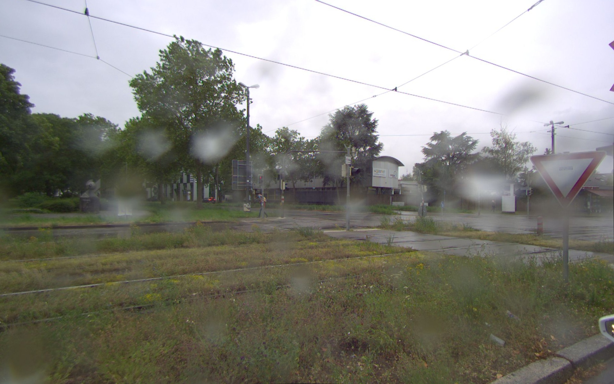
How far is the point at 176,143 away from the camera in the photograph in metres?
38.7

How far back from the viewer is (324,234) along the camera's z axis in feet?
37.5

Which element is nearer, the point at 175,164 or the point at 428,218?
the point at 428,218

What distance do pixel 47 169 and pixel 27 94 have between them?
23597mm

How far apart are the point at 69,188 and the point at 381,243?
5400cm

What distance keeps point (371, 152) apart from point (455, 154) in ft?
98.8

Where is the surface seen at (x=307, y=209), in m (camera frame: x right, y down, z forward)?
(-0.26, 2.00, 42.97)

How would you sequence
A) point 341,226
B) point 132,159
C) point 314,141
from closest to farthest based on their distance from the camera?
point 341,226
point 132,159
point 314,141

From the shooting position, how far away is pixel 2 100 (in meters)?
21.8

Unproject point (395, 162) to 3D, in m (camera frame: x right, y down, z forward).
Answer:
(17.56, -6.31, 64.45)

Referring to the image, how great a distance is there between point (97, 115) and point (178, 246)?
72.9m

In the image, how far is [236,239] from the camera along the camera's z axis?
10.0 m

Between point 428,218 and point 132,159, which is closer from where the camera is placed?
point 428,218

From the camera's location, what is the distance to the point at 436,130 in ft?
255

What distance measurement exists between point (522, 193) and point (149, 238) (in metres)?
8.93

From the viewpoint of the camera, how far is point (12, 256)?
7213mm

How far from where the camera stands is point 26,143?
23140 millimetres

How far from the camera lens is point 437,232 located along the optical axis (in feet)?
43.4

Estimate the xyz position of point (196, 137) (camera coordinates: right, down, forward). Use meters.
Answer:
(-11.94, -5.85, 33.46)

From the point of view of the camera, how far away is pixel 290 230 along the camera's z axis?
11.8m

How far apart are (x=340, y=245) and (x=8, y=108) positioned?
2781 centimetres

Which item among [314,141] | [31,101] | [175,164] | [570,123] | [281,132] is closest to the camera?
[570,123]

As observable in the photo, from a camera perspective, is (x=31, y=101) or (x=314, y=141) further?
(x=314, y=141)
